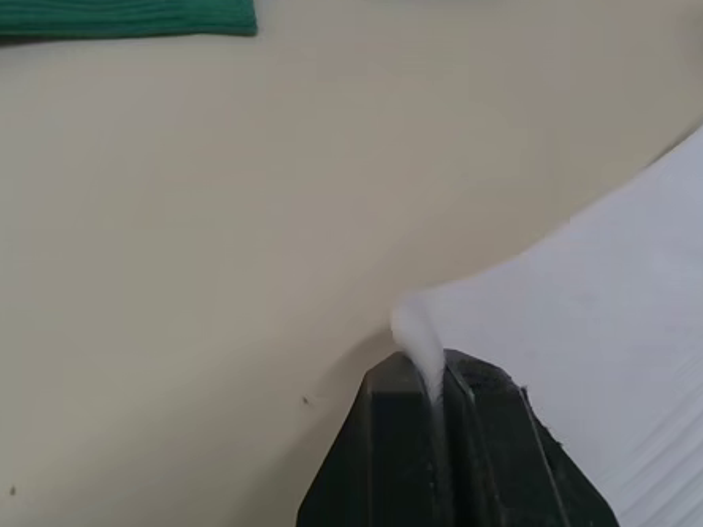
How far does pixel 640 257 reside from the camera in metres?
0.13

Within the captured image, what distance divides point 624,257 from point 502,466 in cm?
8.0

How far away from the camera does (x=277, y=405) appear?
0.381 ft

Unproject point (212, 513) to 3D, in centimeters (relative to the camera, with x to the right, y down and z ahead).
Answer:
(-2.3, 4.2, 10.2)

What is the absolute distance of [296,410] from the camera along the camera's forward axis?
4.56 inches

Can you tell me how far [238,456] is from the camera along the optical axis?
0.11 m

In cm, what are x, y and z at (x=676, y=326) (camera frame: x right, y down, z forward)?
(6.2, 1.2, 11.7)

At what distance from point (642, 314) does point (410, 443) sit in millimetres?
71

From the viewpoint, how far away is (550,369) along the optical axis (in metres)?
0.11

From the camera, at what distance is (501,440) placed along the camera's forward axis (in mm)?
67

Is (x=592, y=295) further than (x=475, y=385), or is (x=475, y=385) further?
(x=592, y=295)

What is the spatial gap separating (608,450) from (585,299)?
0.03 m

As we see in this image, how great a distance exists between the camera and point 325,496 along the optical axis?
6.4cm

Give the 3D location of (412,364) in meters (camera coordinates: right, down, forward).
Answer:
(0.009, 0.014, 0.086)

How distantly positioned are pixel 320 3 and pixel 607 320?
6.15 inches

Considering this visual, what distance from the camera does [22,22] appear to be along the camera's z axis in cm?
17.5

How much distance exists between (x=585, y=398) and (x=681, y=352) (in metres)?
0.03

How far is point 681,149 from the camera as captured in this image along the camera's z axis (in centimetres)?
16.9

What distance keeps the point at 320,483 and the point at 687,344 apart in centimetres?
8.3
